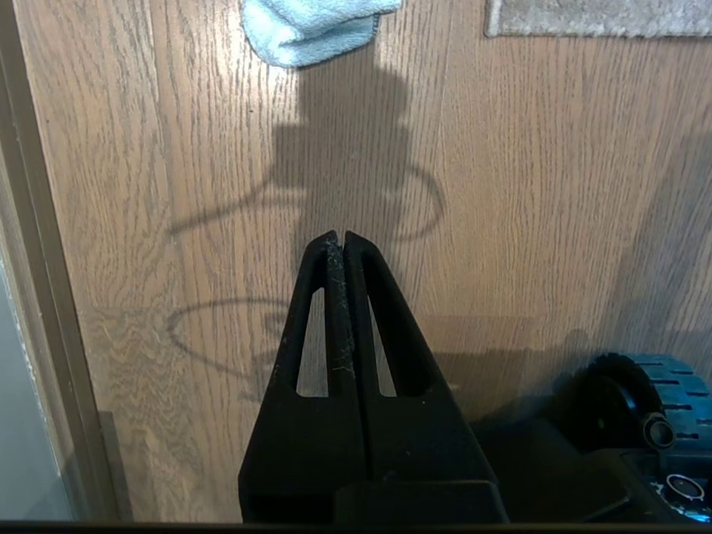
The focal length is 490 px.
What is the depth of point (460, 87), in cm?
42.7
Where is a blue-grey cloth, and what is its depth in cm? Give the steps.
Pixel: (300, 30)
Endpoints: (245, 33), (374, 33)
Apparent size = 374 − 245 = 129 px
True size ≈ 10.6 cm
Distance = focal length × true size ÷ apparent size = 490 × 10.6 ÷ 129 = 40.3 cm
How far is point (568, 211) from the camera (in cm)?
47.1
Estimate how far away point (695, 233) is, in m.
0.475
